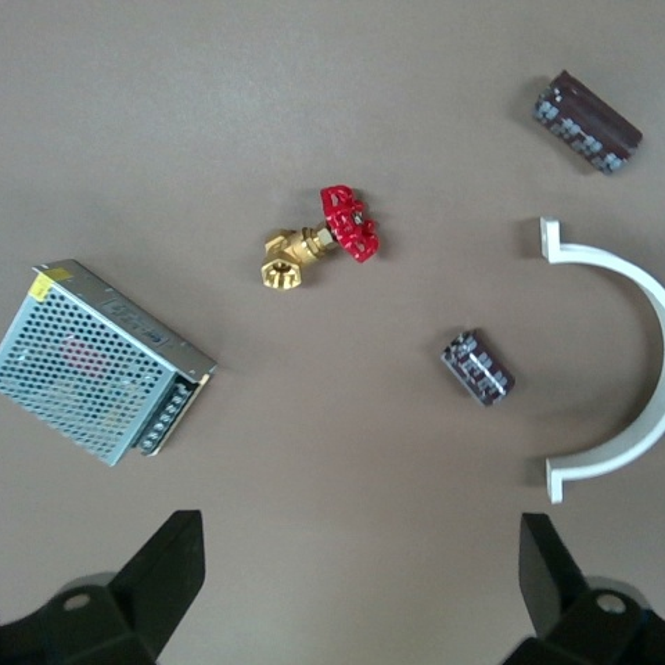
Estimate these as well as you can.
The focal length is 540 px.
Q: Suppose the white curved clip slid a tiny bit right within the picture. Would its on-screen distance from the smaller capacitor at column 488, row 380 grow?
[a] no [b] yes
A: b
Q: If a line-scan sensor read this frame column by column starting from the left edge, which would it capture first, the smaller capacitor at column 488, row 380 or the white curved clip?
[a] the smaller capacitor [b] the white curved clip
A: a
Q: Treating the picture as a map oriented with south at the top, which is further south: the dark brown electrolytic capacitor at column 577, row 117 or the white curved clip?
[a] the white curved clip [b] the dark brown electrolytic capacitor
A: b
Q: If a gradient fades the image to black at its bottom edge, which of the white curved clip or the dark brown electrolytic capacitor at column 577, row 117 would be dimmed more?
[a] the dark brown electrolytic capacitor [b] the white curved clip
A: b
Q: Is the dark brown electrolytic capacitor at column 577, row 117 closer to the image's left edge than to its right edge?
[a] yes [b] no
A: b
